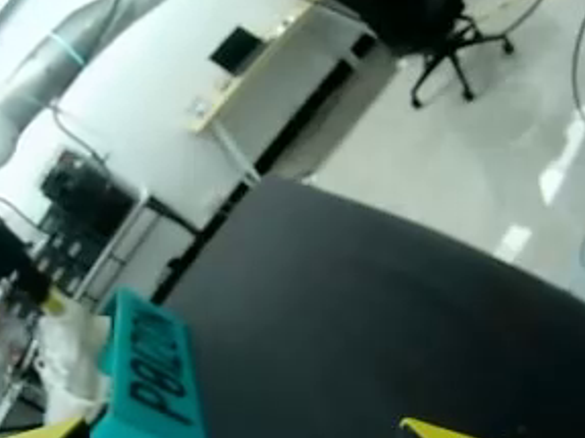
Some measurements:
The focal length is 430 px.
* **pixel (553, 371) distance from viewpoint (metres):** 0.28
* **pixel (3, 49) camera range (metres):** 2.53
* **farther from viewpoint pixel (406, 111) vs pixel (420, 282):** pixel (406, 111)
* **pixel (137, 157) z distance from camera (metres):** 3.02
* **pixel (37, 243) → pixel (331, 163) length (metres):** 2.08
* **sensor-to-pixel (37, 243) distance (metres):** 2.63
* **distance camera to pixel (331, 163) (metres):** 2.71
